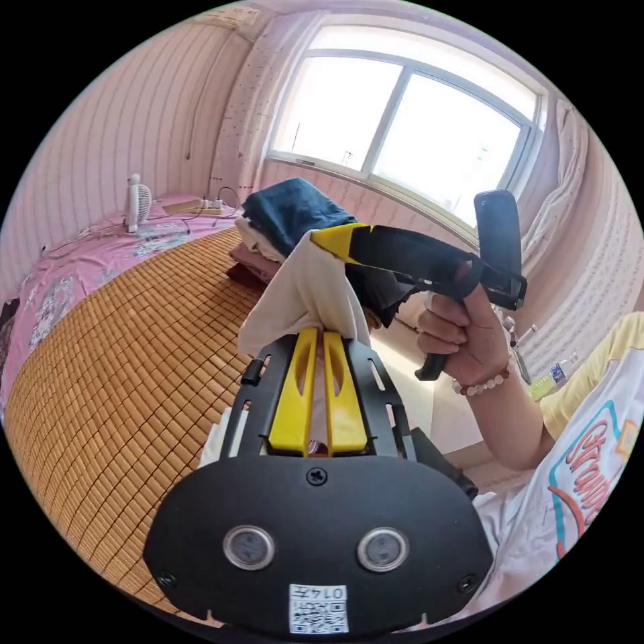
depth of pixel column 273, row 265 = 81.9 centimetres
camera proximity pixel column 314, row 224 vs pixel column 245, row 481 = pixel column 245, row 481
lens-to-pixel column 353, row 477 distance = 4.6 centimetres
